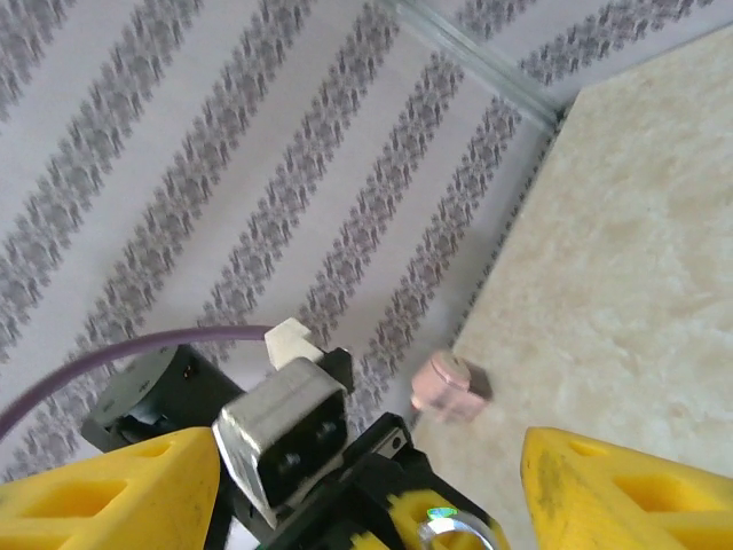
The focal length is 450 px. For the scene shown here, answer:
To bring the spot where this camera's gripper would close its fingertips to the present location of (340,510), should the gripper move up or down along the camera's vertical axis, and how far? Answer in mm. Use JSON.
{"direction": "down", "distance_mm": 62}

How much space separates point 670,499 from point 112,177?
0.721m

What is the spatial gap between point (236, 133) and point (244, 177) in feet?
0.215

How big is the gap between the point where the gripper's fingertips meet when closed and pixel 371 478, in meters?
0.113

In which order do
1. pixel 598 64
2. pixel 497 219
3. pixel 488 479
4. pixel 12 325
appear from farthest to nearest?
pixel 497 219, pixel 598 64, pixel 12 325, pixel 488 479

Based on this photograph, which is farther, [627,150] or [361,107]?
[361,107]

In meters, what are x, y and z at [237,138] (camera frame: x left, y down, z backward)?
(0.196, -0.215, -0.680)

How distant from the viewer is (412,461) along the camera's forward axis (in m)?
0.227

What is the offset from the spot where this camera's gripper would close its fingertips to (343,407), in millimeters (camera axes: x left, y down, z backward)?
(10, 14, -80)

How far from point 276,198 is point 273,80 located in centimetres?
17.9

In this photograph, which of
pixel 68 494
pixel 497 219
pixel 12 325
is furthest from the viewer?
pixel 497 219

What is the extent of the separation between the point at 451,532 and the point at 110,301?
24.81 inches

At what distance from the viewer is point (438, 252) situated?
791 millimetres

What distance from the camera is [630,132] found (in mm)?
584

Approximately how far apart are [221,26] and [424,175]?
0.386 meters

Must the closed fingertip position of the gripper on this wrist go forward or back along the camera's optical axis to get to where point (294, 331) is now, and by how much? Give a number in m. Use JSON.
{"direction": "forward", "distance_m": 0.104}

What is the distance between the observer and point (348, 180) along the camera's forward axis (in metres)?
0.735

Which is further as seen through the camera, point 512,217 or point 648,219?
point 512,217

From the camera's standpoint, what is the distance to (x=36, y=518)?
0.060 m

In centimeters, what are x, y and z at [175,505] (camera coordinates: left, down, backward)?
(3.2, 3.8, -7.4)

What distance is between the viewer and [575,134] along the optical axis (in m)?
0.698

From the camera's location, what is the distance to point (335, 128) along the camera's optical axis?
0.721 metres

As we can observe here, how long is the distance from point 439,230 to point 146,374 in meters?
0.620

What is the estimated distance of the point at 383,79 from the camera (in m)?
0.736

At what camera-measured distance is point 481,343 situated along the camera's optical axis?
66.5 cm

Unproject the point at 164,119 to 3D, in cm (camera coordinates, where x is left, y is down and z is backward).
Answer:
(29.3, -23.2, -64.9)

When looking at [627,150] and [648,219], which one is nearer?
[648,219]
